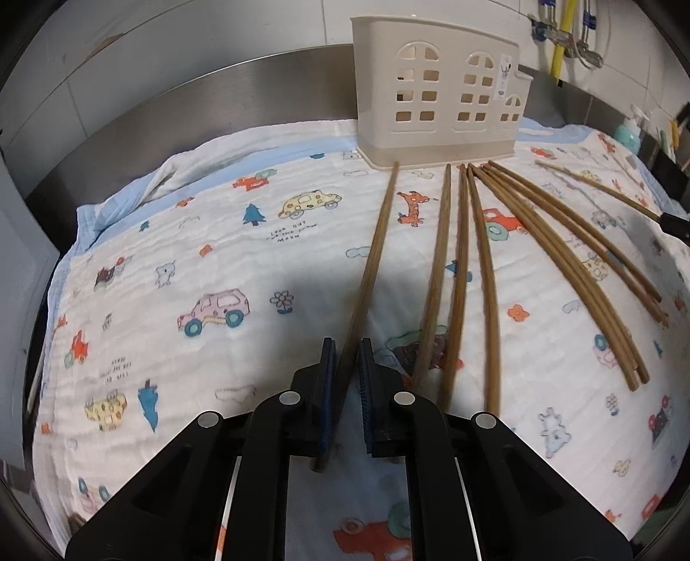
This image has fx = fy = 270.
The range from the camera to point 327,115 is 0.273 m.
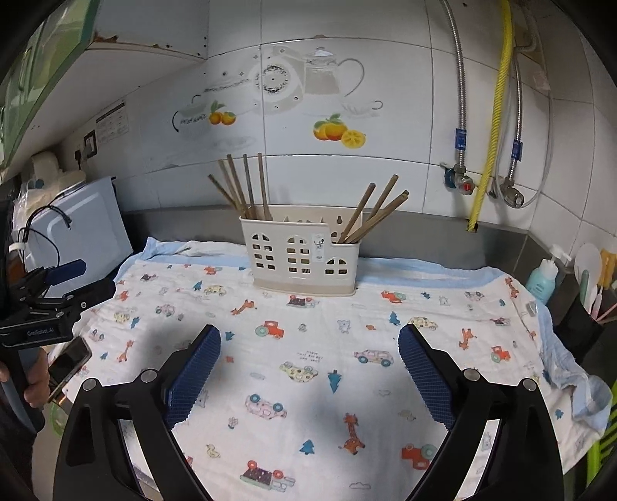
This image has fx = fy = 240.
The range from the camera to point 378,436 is 0.210 m.
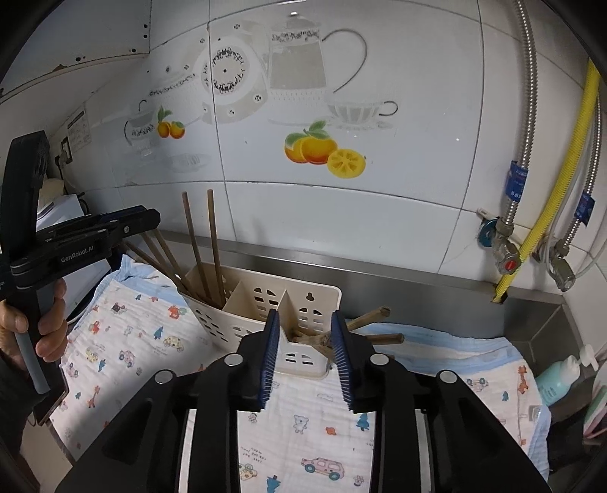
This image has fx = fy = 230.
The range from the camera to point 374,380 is 0.071 m.
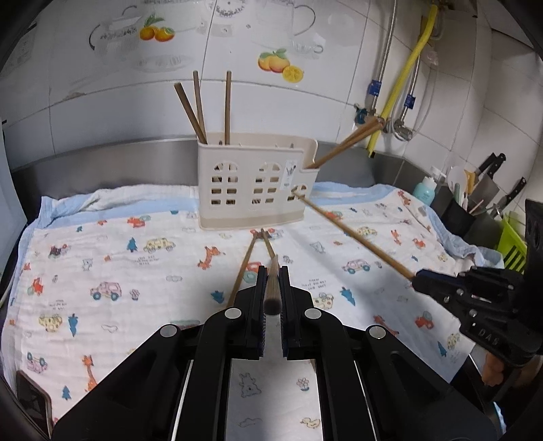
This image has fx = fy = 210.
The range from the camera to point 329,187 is 0.520 m.
